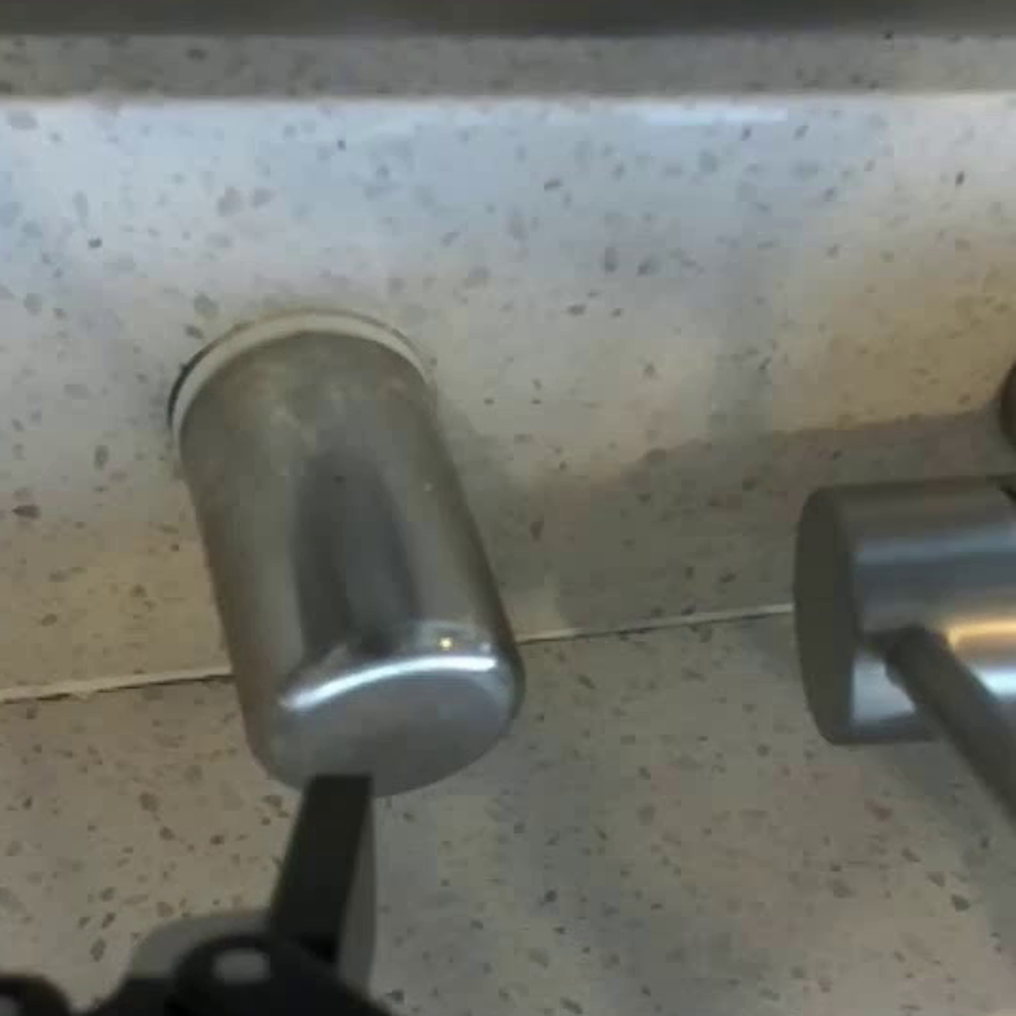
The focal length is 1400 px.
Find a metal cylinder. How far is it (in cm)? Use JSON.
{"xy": [370, 645], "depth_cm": 19.7}
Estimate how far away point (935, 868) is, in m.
0.283
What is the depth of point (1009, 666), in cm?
22.0
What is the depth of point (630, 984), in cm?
26.0
